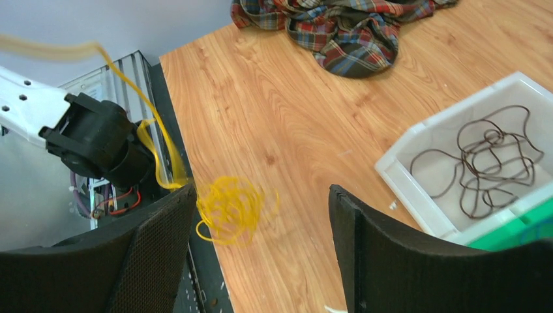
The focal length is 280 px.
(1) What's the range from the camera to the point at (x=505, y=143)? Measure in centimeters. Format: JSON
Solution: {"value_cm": 34.0}
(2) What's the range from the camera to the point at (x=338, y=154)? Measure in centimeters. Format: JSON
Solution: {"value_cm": 39.2}
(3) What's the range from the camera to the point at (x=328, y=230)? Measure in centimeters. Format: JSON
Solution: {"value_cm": 34.4}
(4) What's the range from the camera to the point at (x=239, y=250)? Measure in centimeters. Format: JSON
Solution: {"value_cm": 35.5}
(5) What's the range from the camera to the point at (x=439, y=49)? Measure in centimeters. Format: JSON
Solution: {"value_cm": 44.4}
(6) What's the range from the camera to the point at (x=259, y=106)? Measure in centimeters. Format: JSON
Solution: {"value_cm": 46.3}
